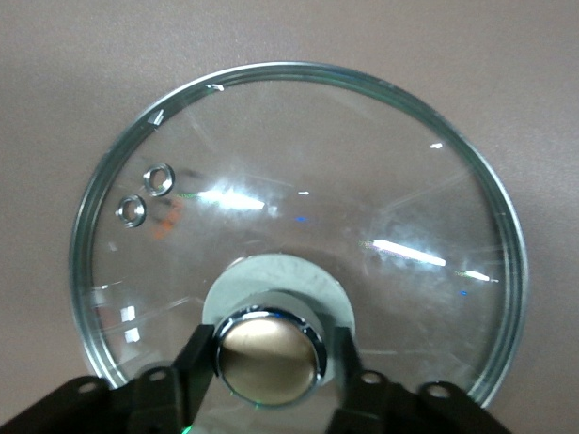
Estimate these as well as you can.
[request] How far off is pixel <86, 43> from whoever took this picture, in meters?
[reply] about 0.186 m
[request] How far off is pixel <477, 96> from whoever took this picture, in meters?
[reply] about 0.173 m
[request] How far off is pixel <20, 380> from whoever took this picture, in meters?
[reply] about 0.230 m
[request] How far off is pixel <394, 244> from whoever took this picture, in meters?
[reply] about 0.190 m
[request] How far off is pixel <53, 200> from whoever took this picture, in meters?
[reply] about 0.204 m
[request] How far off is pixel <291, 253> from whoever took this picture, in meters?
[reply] about 0.190 m
